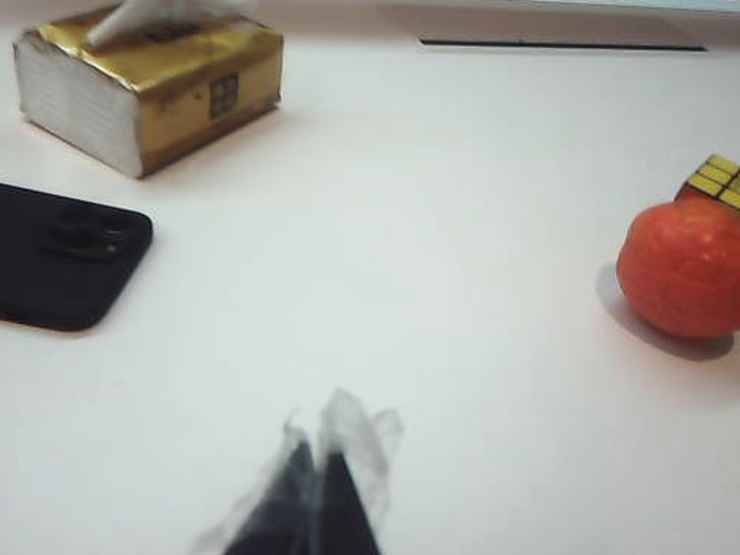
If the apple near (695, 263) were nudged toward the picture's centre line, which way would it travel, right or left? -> left
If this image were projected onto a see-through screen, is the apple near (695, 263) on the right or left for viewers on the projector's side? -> right
